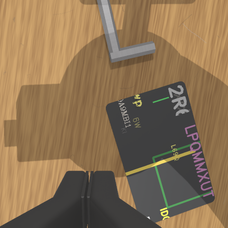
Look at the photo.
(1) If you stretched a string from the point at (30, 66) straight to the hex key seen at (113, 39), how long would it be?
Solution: 0.053 meters
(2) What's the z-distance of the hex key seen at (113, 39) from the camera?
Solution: 0.155 meters
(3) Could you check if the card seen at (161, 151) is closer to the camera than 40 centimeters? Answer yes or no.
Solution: yes
